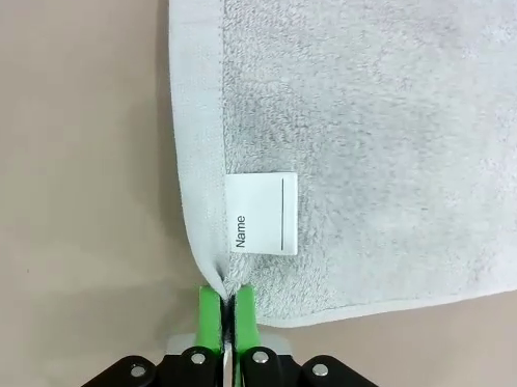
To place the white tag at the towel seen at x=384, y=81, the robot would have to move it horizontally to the right in the image.
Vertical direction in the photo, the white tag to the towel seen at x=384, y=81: up.
